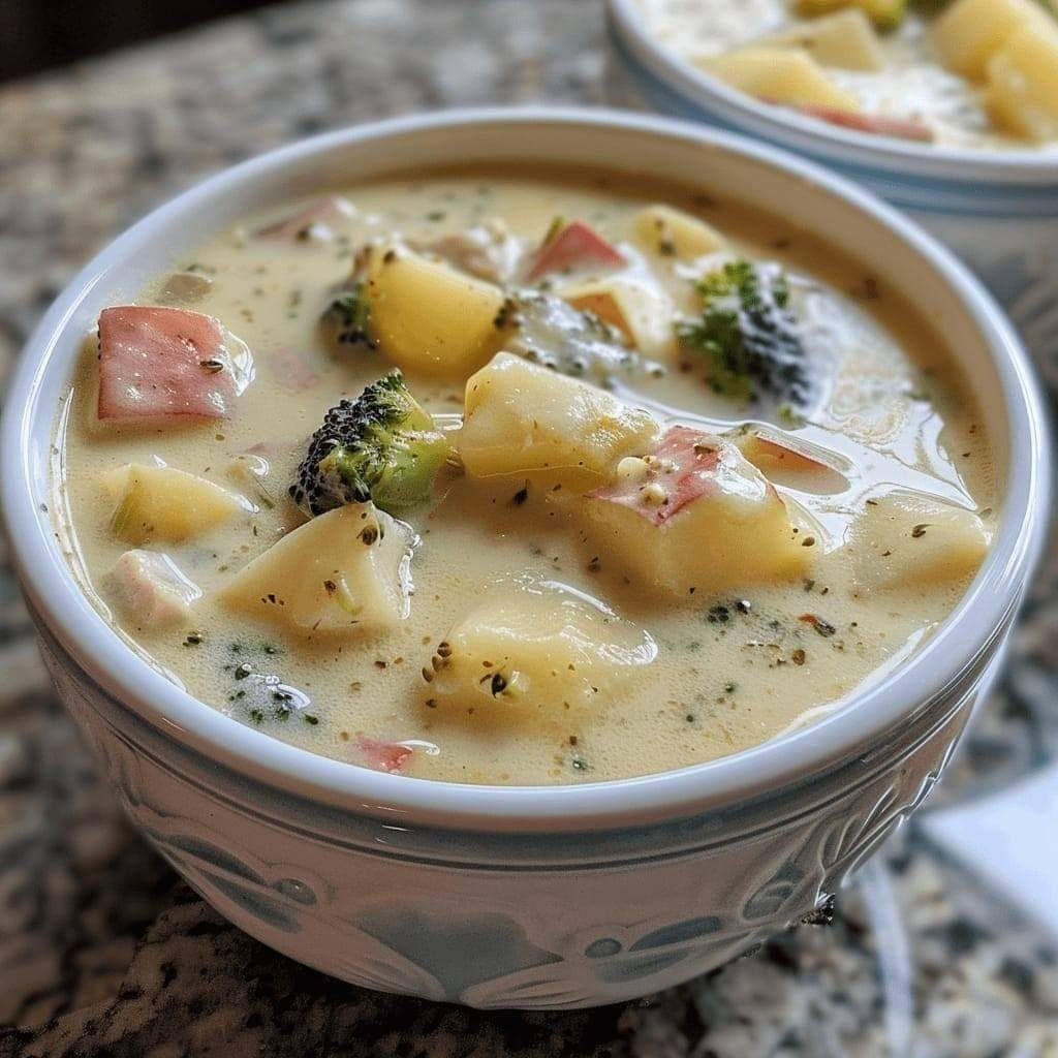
[request] What's the biggest dimension of the diced potato at x=535, y=655? Roughly is fine.
[reply] 1 inch.
[request] Check whether the width of the broccoli floret at x=370, y=452 is under 2 inches.
[reply] Yes
